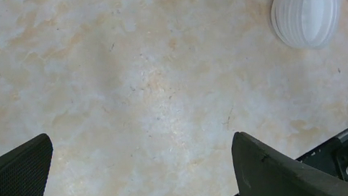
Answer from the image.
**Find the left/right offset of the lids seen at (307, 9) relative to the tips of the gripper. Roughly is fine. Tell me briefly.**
Measured left/right from the fingertips, the lids seen at (307, 9) sits 21 cm to the right.

